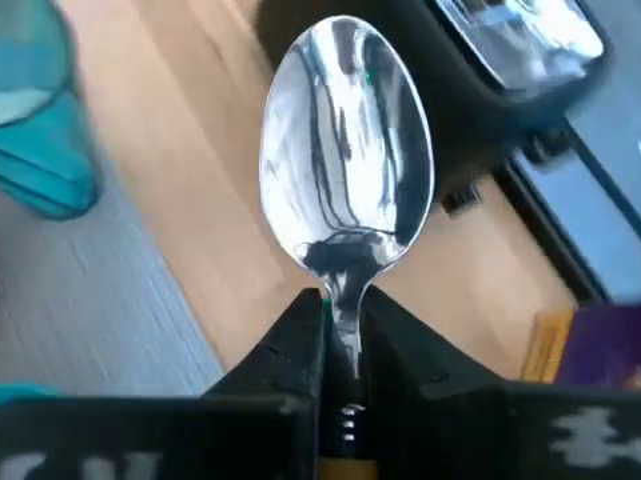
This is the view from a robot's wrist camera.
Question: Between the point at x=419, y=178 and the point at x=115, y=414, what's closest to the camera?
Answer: That would be the point at x=115, y=414.

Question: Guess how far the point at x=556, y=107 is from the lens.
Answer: It's about 0.255m away.

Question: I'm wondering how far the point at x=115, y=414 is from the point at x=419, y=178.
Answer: Somewhere around 0.087m.

